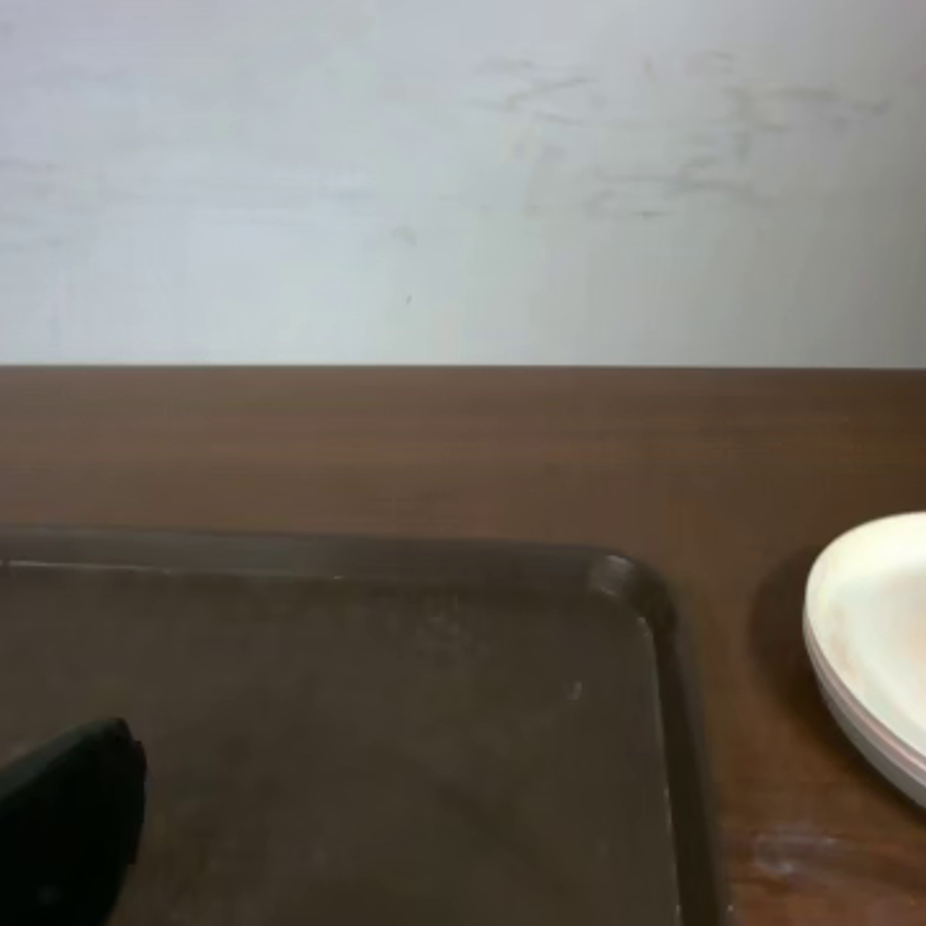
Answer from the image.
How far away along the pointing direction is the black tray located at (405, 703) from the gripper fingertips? The black tray located at (405, 703) lies ahead of the gripper tips, along the gripper axis, by 18.5 centimetres.
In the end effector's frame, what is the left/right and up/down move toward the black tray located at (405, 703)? To line the gripper up with the black tray located at (405, 703) in its own frame, it should move 5.1 centimetres left and 15.1 centimetres down.
